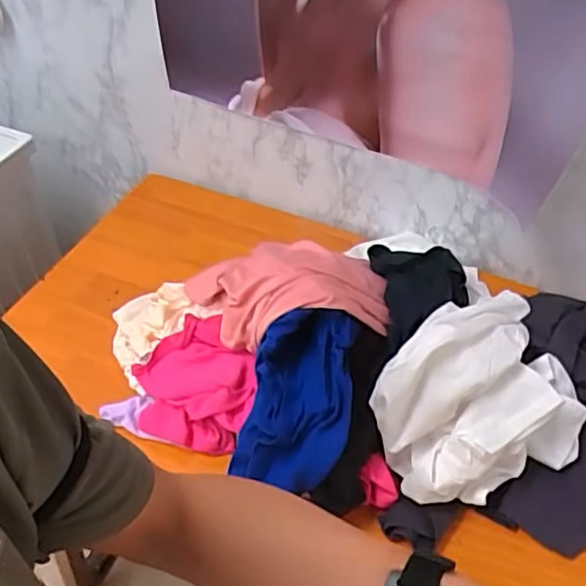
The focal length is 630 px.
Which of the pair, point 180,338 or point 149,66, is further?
point 149,66

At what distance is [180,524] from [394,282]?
0.531 meters

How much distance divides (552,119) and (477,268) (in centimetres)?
25.5

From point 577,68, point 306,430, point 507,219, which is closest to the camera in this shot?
point 306,430

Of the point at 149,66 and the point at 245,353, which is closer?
the point at 245,353

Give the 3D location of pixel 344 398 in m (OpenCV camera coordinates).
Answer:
(0.058, 0.120, 0.721)

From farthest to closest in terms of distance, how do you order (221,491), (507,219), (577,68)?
(507,219) → (577,68) → (221,491)

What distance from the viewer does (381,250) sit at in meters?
0.894

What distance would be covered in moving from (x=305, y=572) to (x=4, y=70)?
3.970 ft

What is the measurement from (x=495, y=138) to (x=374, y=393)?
1.377ft

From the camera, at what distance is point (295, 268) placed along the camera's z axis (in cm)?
78.4

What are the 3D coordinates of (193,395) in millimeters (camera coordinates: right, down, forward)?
(-126, 130, 804)

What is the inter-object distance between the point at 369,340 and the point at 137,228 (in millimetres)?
531

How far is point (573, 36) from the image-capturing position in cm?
74.9

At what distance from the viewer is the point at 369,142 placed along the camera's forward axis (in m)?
1.000

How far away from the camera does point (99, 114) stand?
1229 mm

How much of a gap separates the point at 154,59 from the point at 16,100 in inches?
15.88

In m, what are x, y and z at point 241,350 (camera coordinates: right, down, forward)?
(-0.067, 0.076, 0.828)

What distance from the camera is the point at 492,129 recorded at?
901 mm

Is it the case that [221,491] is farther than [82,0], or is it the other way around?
[82,0]

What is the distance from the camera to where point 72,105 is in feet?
4.065

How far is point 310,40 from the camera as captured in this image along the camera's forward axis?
3.024 ft

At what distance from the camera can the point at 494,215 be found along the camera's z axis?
0.960m
